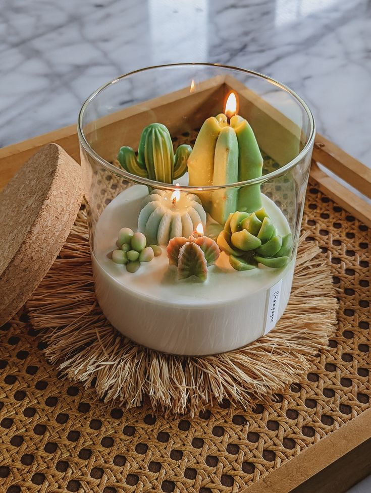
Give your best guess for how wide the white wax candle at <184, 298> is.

109 mm

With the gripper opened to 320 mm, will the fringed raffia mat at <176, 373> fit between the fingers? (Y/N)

Y

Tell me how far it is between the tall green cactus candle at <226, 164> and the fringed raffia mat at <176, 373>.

123 mm

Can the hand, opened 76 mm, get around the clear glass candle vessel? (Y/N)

N

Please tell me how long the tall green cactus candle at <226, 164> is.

70 mm

